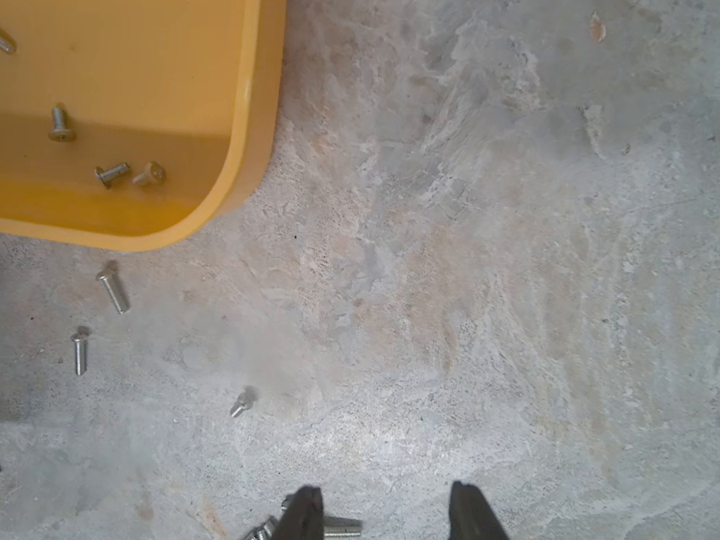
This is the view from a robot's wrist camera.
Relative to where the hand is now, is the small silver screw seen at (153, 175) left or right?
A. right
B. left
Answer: B
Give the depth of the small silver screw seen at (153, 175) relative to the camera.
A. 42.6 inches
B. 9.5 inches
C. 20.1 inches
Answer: B
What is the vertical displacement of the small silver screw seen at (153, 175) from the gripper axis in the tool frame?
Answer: up: 0.4 inches
